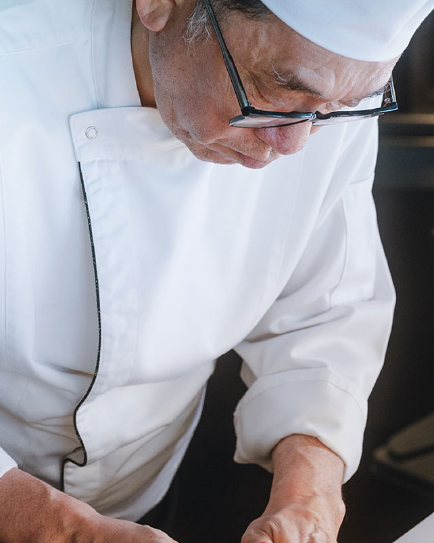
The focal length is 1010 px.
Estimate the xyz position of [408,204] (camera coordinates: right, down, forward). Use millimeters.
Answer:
(716, -250, 3745)

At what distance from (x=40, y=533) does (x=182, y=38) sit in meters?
0.57

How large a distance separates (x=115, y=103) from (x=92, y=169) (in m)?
0.08

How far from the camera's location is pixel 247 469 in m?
2.64

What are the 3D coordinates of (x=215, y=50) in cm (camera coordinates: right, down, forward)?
(0, -23, 106)

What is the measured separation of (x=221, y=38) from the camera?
41.0 inches

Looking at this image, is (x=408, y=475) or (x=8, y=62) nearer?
(x=8, y=62)

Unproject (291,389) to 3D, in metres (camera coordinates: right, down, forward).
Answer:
(0.10, 0.17, 1.41)

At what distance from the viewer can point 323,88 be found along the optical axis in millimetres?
1037

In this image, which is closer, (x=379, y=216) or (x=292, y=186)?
(x=292, y=186)

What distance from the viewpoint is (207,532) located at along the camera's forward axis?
2.25 m

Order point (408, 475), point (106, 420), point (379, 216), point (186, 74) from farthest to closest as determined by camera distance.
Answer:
1. point (379, 216)
2. point (408, 475)
3. point (106, 420)
4. point (186, 74)

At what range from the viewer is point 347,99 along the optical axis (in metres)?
1.09

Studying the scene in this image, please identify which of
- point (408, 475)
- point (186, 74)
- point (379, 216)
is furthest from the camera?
point (379, 216)

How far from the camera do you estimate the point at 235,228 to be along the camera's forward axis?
134 cm

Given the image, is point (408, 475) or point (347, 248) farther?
point (408, 475)

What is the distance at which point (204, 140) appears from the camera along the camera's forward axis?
1.13 m

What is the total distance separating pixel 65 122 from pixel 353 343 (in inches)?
20.8

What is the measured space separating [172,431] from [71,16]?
0.63 metres

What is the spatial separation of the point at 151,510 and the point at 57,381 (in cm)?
41

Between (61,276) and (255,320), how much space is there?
30 cm

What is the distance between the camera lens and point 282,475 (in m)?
1.32

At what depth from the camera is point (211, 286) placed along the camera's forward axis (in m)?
1.34
